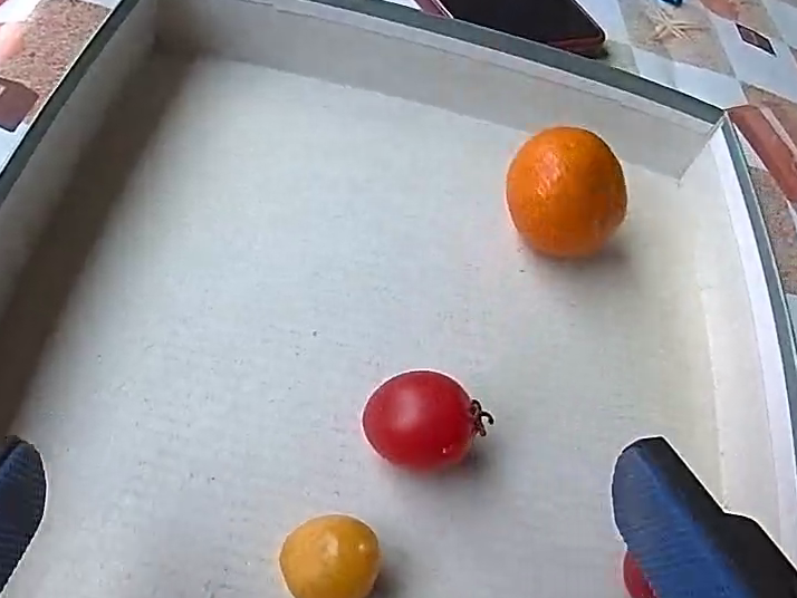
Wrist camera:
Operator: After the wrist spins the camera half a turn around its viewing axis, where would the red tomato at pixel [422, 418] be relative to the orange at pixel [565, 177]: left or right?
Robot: right
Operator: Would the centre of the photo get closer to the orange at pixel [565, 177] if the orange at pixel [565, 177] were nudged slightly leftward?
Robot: yes
